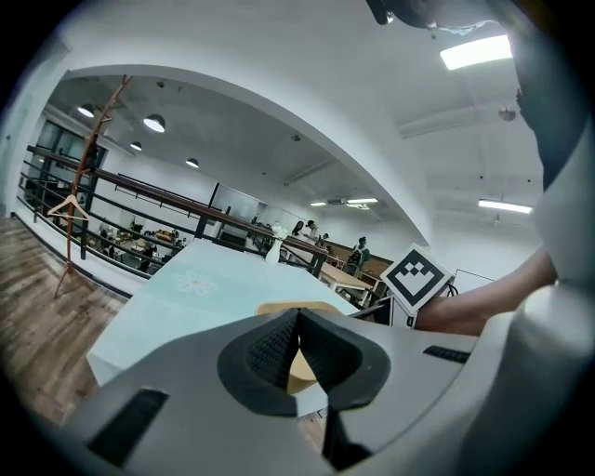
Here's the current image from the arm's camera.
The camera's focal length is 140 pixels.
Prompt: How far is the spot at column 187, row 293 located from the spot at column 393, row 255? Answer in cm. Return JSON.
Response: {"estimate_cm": 513.0}

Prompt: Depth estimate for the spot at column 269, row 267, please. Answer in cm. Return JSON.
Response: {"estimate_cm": 101.0}

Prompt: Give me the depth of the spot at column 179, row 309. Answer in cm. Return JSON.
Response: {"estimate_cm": 28.5}

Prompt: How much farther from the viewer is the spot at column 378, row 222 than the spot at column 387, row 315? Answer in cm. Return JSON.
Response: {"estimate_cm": 467.0}

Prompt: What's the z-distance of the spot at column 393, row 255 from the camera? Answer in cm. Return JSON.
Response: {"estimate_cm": 406.1}

